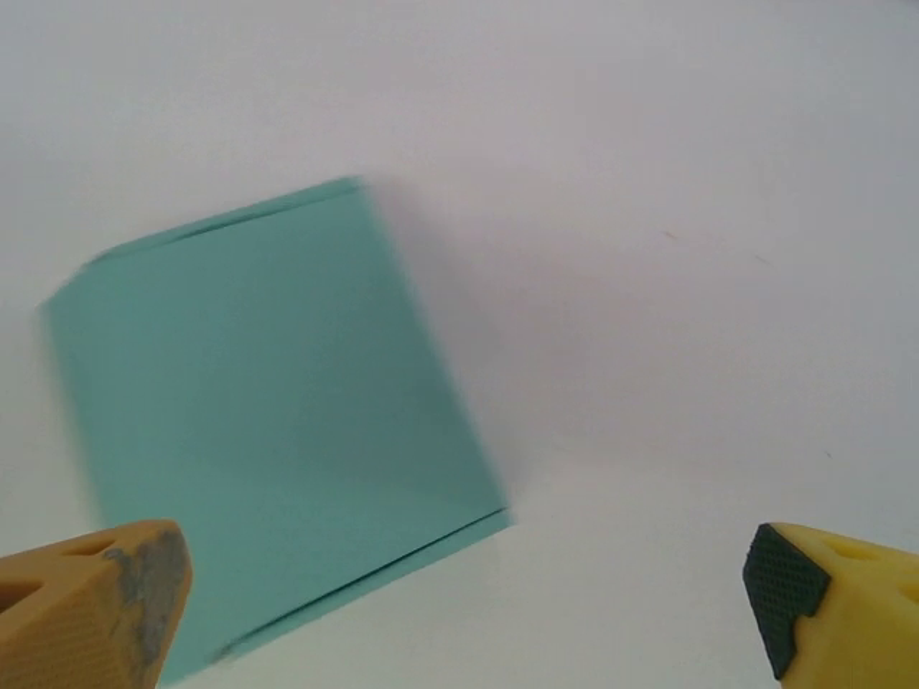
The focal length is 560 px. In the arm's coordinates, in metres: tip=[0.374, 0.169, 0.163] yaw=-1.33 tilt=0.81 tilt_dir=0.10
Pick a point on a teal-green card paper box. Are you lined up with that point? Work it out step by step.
Teal-green card paper box: pixel (263, 401)
Spot straight below the gripper: (417, 551)
Gap right in the image ≈ -0.066 m
Gap up in the image ≈ 0.061 m
Image right, in the arm's axes = (cos(yaw), sin(yaw)) = (cos(-1.33), sin(-1.33)) = (0.238, -0.971)
Image up, in the arm's axes = (-sin(yaw), cos(yaw)) = (0.971, 0.238)
Move = gap right × image right + gap up × image up = -0.066 × (0.238, -0.971) + 0.061 × (0.971, 0.238) = (0.044, 0.079) m
Target = tip + move = (0.374, 0.169) + (0.044, 0.079) = (0.418, 0.248) m
Distance to move = √(0.044² + 0.079²) = 0.090 m
Lined up (within 0.02 m)? 0.090 ≥ 0.02, so no
